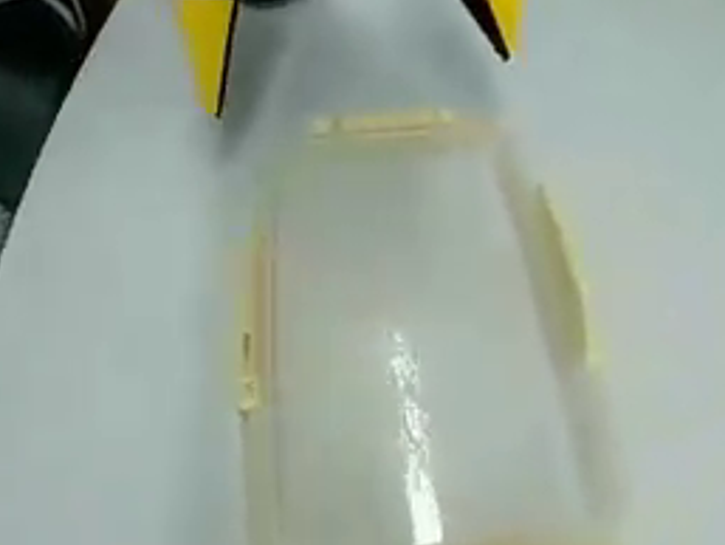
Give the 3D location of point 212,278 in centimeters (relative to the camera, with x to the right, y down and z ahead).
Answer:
(-5.4, 0.2, 21.2)

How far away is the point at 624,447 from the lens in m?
0.168

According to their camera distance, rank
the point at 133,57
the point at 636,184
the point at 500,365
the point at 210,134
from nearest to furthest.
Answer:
the point at 500,365
the point at 636,184
the point at 210,134
the point at 133,57

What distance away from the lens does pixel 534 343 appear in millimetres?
192

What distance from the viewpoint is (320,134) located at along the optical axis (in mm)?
255

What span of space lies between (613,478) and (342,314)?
0.103 m

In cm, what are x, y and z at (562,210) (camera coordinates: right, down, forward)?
(7.9, -2.5, 22.6)

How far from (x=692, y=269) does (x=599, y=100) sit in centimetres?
10.5

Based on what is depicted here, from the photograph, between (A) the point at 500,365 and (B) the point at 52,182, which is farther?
(B) the point at 52,182

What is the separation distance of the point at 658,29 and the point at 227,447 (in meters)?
0.333

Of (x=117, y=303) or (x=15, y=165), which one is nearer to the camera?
(x=117, y=303)

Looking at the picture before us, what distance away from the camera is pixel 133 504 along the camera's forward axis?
164 millimetres

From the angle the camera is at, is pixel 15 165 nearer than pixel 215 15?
No

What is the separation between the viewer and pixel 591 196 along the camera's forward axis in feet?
0.755

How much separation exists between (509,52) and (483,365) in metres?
0.133

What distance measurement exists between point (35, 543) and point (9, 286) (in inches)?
4.17

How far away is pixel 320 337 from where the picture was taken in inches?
7.72

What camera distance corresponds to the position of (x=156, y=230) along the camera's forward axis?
227 millimetres

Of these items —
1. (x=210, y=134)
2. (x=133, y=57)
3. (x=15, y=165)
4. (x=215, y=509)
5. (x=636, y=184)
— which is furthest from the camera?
(x=15, y=165)

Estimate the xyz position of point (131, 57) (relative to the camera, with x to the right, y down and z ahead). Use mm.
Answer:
(-133, -120, 304)

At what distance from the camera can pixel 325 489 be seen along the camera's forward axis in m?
0.166

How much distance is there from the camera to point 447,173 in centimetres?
23.8

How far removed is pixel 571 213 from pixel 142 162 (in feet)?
0.605
